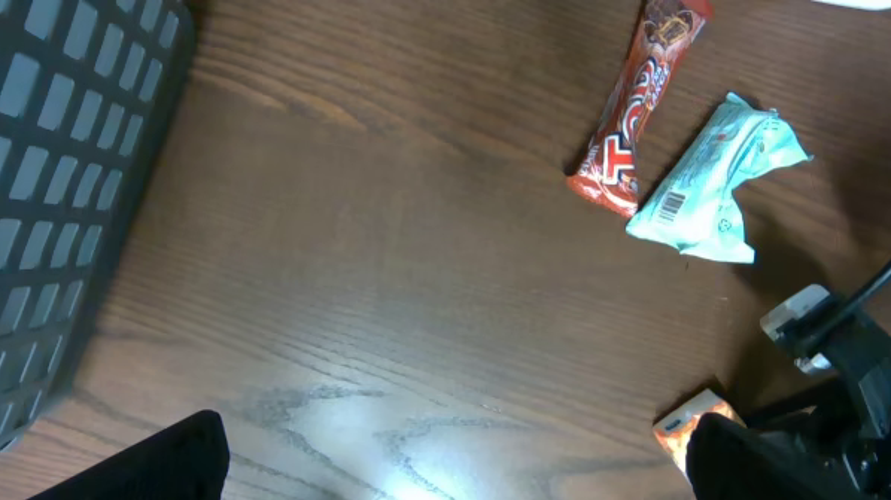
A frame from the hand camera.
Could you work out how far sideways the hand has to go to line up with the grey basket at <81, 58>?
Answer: 0.18 meters to the left
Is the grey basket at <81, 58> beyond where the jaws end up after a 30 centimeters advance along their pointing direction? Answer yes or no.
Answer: no
